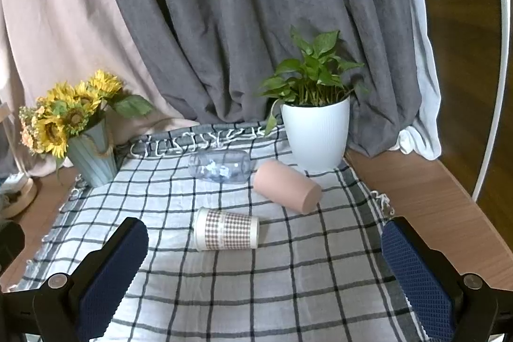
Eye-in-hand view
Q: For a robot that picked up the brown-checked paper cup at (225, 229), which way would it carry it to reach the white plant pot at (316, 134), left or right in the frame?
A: right
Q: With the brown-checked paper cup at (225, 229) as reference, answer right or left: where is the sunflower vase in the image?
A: left
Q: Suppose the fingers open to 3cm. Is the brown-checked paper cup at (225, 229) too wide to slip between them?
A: yep
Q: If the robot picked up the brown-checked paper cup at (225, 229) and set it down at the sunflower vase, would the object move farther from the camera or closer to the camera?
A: farther
